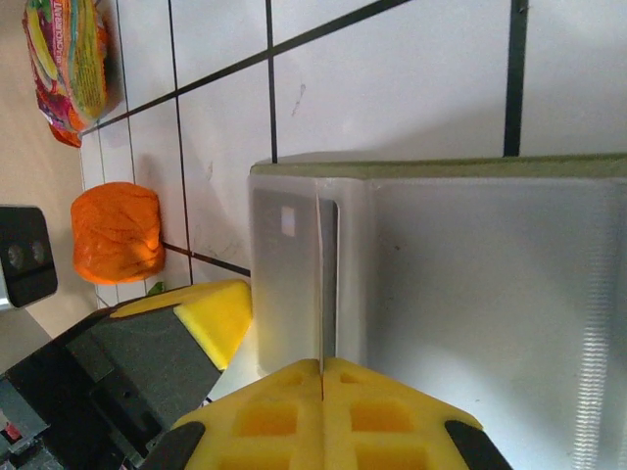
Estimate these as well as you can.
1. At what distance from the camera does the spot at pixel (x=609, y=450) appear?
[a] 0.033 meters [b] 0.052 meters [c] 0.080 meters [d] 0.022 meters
[c] 0.080 meters
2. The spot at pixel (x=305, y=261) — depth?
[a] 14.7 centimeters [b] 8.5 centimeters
[a] 14.7 centimeters
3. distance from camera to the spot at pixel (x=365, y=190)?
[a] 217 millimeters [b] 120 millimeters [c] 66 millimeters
[b] 120 millimeters
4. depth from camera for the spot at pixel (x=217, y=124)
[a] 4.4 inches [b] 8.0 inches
[b] 8.0 inches
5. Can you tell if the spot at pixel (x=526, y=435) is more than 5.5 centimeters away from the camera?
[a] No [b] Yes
[b] Yes
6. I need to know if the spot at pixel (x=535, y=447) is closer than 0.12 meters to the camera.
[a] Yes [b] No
[a] Yes
